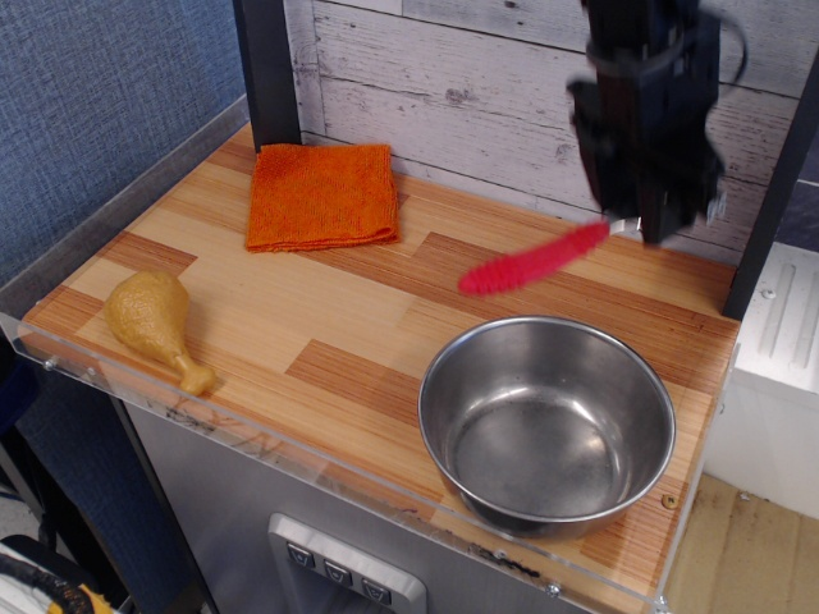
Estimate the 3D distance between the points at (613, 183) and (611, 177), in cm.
0.6
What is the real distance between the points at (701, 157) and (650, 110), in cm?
3.1
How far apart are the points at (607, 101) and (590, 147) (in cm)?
3.6
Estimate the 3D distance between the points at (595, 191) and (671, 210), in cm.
5.6
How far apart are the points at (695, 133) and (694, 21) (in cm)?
4.9
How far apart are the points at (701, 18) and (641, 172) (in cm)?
7.6
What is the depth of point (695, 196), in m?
0.35
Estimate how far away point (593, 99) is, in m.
0.39
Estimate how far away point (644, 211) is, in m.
0.38
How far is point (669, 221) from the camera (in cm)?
39.2
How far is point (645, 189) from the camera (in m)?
0.37
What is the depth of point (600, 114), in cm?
37.8
